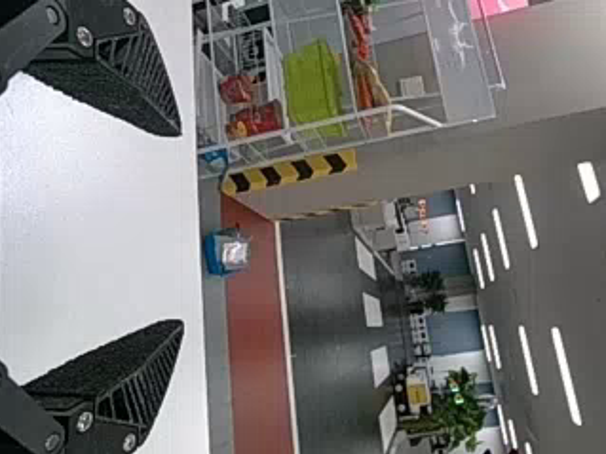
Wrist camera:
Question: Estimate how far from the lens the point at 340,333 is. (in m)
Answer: approx. 4.754 m

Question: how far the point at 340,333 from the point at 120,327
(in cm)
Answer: approx. 455.8 cm

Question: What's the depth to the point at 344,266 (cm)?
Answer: approx. 560.6 cm

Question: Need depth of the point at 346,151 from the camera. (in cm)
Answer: approx. 223.5 cm

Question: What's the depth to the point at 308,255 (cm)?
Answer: approx. 410.2 cm

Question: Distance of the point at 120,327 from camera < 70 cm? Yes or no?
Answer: yes

